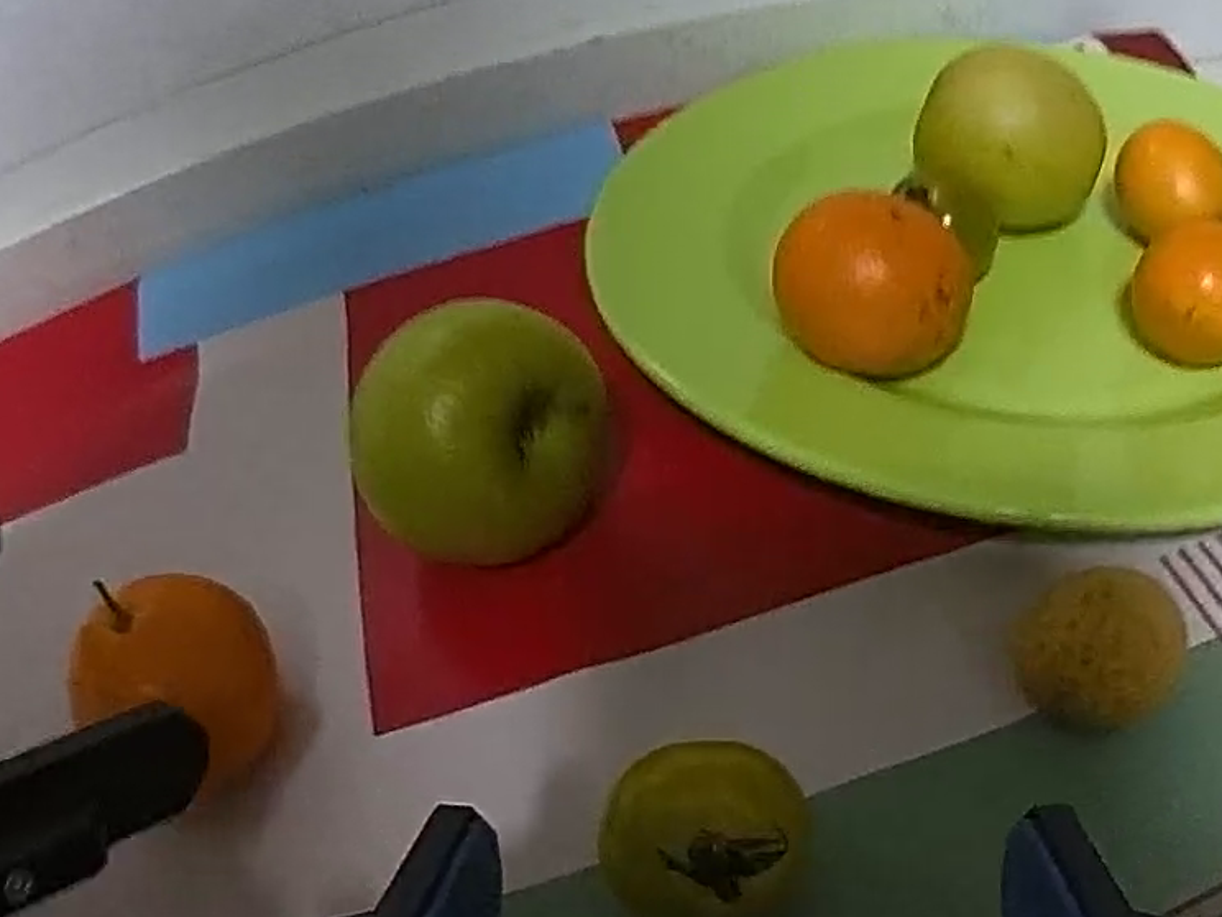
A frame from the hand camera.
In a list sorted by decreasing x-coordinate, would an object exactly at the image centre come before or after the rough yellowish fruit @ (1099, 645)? After.
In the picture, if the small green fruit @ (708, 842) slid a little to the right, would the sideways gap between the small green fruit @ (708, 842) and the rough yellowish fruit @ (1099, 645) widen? No.
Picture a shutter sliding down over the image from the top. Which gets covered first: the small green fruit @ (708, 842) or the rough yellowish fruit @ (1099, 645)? The rough yellowish fruit.
